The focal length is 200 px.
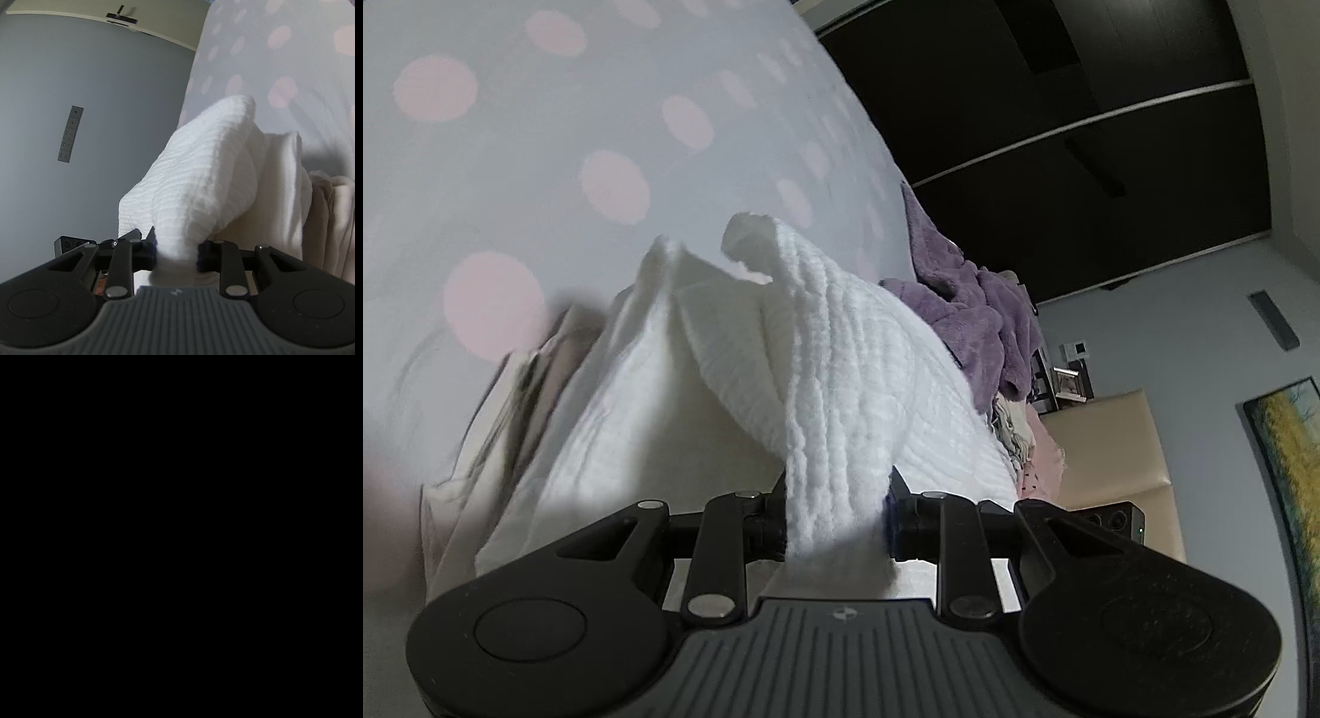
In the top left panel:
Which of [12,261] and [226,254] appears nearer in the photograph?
[226,254]

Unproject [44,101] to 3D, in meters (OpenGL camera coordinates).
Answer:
(-1.017, 0.585, -1.243)

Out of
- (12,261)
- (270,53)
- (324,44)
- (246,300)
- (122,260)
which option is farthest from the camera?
(12,261)

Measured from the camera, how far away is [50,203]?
4.432 feet

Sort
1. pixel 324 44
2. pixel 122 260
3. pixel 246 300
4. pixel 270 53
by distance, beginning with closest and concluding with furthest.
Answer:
pixel 246 300 → pixel 122 260 → pixel 324 44 → pixel 270 53

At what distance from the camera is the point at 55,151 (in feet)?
4.388

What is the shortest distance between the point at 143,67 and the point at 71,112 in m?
0.669

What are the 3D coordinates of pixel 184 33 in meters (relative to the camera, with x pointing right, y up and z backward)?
(0.063, 1.237, -1.438)

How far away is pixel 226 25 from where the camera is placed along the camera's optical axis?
22.59 inches

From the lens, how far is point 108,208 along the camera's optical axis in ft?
4.945

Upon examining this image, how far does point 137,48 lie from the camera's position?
1409mm

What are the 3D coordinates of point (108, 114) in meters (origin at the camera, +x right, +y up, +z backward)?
(-0.519, 0.478, -1.428)

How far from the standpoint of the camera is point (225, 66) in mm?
543

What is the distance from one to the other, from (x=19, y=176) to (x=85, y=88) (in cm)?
85.2

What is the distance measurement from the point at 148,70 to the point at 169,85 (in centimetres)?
21.3

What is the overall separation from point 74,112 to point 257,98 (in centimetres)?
138.4

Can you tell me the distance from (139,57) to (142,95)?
347mm

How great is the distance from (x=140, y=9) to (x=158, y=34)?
0.318 meters

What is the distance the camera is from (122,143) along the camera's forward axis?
1488 mm

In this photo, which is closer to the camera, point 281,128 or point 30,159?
point 281,128

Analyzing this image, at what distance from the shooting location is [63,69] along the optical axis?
49.09 inches

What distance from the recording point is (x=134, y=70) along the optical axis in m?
1.432
